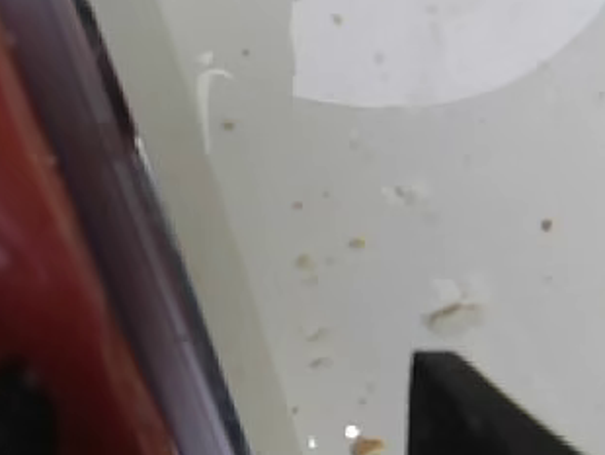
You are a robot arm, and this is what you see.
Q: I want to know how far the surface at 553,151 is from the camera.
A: It's roughly 18 cm from the lens.
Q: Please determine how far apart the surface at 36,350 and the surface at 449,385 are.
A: 5 cm or so.
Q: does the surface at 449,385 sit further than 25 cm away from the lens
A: Nope
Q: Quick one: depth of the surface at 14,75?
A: The surface at 14,75 sits about 11 cm away.
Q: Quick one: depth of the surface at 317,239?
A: That's 18 cm.
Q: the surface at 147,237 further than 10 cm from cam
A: Yep
